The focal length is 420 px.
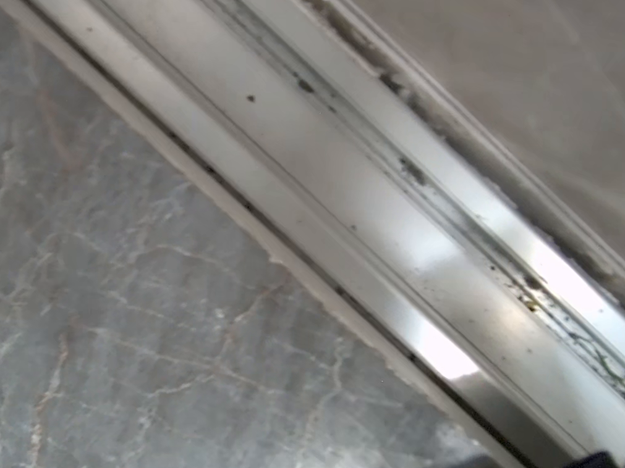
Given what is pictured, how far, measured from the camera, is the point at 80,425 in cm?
11.0

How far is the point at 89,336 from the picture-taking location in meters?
0.11

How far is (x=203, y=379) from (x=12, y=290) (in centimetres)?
5.9

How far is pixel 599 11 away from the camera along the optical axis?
0.08 metres

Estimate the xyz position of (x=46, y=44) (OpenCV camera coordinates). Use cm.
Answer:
(-6.5, -4.3, 9.4)

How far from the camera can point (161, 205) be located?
10.1cm

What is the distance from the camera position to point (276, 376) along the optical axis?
108 millimetres

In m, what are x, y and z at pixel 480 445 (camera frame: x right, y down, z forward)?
(0.041, 0.051, 0.111)

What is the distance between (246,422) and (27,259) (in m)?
0.07

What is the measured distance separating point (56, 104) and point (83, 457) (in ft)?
0.31

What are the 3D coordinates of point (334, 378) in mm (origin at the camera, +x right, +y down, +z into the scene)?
(5, 35, 108)

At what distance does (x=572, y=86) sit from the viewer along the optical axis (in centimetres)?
9.6

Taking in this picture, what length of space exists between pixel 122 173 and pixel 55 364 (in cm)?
5.7

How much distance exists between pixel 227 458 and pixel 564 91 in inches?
4.56

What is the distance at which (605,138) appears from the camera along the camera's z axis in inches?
4.02

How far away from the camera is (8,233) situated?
0.10 meters

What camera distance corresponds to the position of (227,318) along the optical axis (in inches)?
4.15
